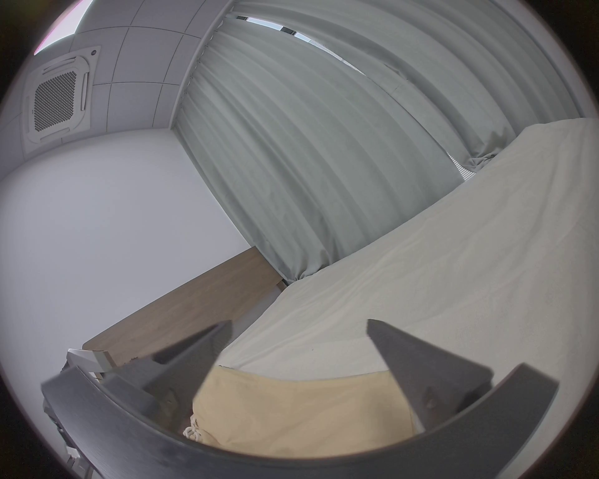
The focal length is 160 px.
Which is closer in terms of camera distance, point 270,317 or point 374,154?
point 374,154

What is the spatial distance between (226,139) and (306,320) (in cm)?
147.9

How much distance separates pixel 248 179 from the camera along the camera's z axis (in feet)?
4.01

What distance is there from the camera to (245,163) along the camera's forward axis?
3.886 feet

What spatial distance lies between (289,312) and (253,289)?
54.8cm

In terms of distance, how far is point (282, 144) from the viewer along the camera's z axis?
0.96m

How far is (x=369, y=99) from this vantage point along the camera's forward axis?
62.6cm

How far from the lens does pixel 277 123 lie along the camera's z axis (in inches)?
36.59

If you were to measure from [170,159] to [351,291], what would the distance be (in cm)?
208.5

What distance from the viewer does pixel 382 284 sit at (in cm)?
42.6

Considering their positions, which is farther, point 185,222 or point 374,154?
point 185,222

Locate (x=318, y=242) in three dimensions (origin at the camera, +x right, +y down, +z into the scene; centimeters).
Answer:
(13.0, 1.8, 110.0)

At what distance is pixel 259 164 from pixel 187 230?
79.7 centimetres

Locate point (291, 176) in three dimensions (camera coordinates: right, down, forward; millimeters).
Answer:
(-54, -433, 1072)

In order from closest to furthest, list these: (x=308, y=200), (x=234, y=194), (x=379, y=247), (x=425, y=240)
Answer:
(x=425, y=240)
(x=379, y=247)
(x=308, y=200)
(x=234, y=194)

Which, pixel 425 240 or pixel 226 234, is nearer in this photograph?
pixel 425 240

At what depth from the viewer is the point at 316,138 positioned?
2.789 feet

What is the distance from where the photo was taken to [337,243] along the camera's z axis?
1.07 m

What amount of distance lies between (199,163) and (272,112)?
1.01m

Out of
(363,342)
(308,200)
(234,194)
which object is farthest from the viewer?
(234,194)

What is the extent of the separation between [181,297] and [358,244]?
1177 millimetres

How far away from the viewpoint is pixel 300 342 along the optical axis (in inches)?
17.01

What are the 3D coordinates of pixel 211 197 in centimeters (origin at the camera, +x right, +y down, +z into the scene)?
(-88.3, -43.2, 149.2)
